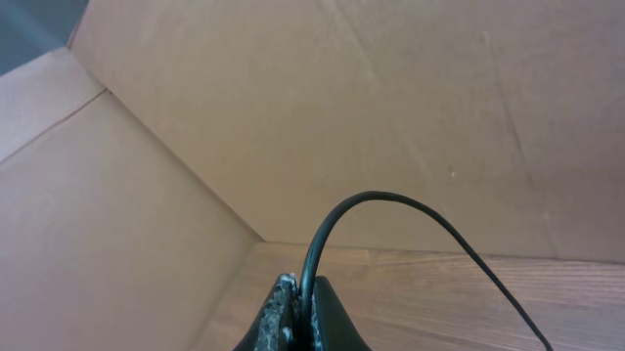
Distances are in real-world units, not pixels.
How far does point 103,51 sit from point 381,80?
1.976 feet

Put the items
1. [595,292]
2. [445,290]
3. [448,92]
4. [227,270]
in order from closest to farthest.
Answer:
[448,92], [595,292], [445,290], [227,270]

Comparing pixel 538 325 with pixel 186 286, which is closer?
pixel 538 325

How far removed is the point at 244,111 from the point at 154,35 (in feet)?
0.662

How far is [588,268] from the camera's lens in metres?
0.494

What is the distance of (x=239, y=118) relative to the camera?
626 millimetres

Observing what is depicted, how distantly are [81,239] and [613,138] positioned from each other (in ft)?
3.402

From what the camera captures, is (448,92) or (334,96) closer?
(448,92)

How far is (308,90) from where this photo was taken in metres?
0.493

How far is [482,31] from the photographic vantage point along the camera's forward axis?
0.329 metres

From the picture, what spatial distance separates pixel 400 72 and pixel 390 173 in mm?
199

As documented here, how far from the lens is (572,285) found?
1.613ft

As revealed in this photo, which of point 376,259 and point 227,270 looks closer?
point 376,259

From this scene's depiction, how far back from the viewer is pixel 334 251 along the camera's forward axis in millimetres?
861

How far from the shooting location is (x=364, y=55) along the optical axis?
1.334ft

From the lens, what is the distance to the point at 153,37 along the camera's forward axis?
1.832 ft

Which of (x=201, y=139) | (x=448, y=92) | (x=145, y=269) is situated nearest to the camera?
(x=448, y=92)

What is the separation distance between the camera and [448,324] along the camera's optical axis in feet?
1.836

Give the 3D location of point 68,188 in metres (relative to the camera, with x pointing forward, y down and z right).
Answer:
(0.783, 0.032, -0.610)

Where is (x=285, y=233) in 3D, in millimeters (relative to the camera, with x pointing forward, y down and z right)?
(952, 173, -82)

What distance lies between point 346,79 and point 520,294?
1.486 ft

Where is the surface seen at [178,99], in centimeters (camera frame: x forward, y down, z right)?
(66.7, -16.2, -28.4)

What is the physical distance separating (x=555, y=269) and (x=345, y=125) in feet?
1.370
